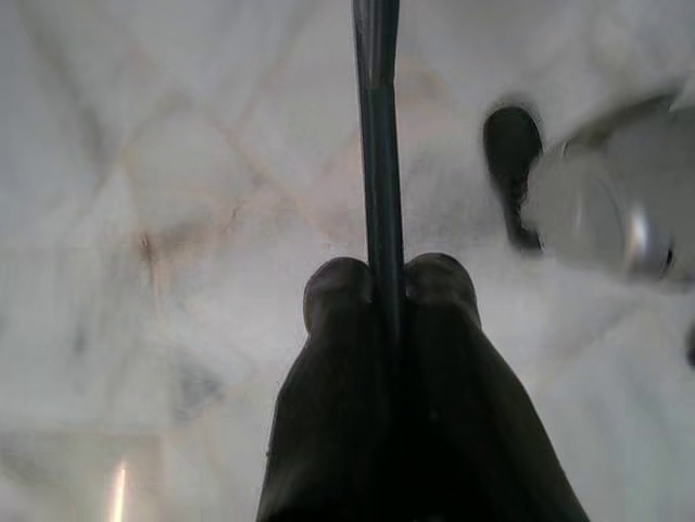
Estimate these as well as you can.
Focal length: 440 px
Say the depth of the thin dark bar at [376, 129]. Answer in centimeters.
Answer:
about 8.0 centimeters
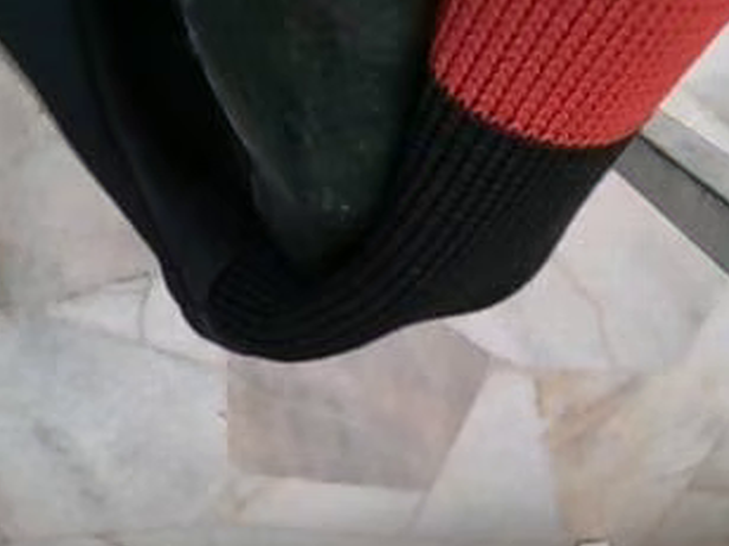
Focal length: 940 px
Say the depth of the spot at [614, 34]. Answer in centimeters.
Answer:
about 6.4 centimeters
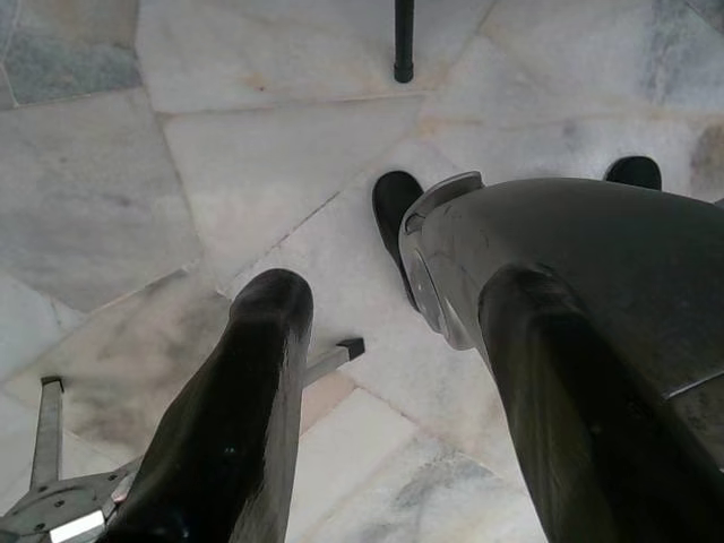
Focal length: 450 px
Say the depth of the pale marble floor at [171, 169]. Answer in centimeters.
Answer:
about 56.4 centimeters
